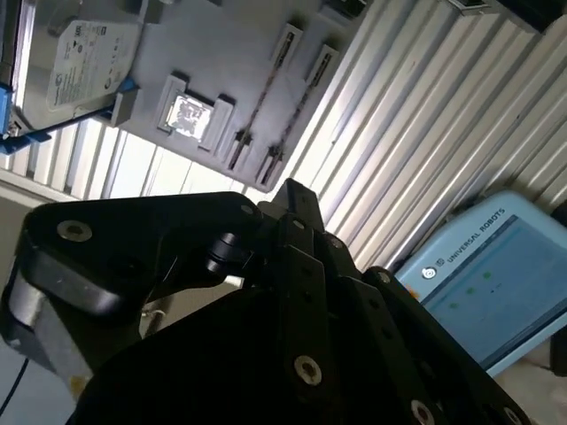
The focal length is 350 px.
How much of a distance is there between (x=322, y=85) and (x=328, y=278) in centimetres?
26.3

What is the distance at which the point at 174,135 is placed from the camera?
1.142 feet

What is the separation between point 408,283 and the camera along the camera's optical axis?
40.9 cm

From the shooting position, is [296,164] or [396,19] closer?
[396,19]

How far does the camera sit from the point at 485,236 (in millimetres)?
380

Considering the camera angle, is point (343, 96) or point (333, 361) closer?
point (333, 361)

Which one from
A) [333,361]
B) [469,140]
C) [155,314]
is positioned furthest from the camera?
[155,314]

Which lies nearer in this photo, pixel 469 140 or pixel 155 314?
pixel 469 140

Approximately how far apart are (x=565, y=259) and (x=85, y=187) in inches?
21.51

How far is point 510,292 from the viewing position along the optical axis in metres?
0.42

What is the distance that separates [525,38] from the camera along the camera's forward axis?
318mm

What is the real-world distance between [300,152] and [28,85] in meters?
0.24

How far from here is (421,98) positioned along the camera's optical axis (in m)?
0.34

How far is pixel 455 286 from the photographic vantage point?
0.42 metres

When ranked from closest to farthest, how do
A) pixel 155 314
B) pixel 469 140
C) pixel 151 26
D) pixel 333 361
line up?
pixel 333 361, pixel 151 26, pixel 469 140, pixel 155 314

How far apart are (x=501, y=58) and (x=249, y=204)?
33.4 cm

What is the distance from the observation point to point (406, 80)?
0.34 meters

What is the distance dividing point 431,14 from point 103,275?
349 millimetres

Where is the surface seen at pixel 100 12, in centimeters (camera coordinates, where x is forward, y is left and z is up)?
(23.3, 12.3, 13.4)

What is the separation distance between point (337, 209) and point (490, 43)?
0.707 ft

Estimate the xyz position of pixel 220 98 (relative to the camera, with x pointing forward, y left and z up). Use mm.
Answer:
(327, 59, 106)

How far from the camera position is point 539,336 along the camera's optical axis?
45.1cm

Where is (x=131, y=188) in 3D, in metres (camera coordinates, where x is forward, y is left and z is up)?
(0.388, 0.168, 0.026)
